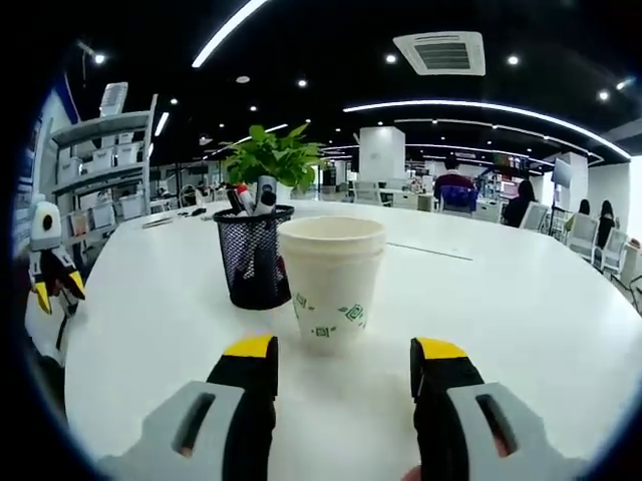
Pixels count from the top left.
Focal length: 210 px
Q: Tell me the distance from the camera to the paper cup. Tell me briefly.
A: The paper cup sits about 11.2 centimetres away.
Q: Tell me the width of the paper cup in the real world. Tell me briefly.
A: It measures about 5.5 centimetres.
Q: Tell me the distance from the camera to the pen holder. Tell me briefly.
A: 18.4 centimetres.
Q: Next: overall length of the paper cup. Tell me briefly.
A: About 10.8 centimetres.
